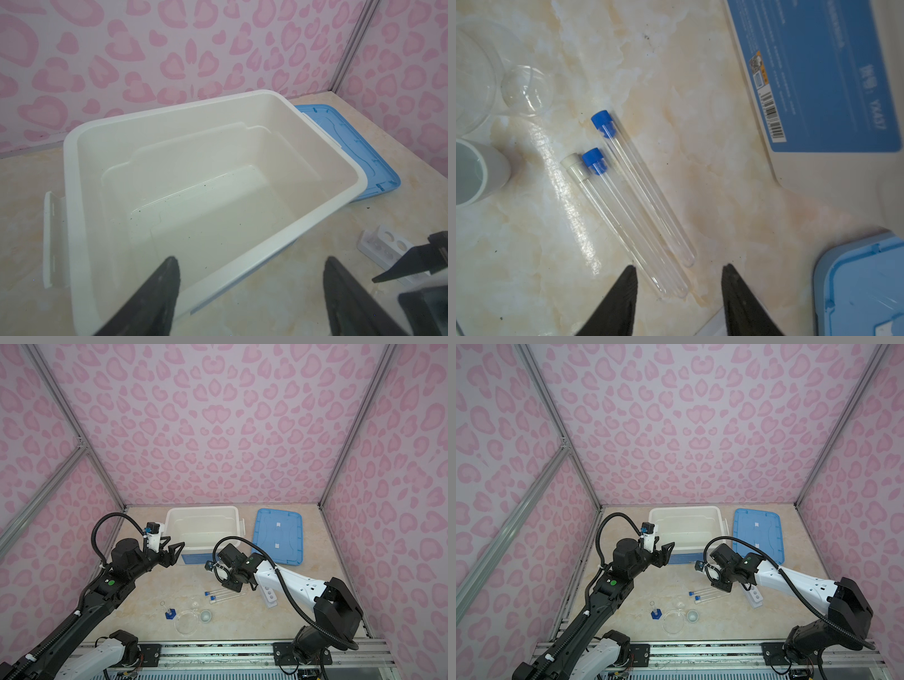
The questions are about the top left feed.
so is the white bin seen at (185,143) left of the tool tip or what Yes
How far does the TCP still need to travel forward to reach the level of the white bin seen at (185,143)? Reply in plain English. Along the gripper's pointing direction, the white bin seen at (185,143) lies ahead of the fingertips by 25.8 cm.
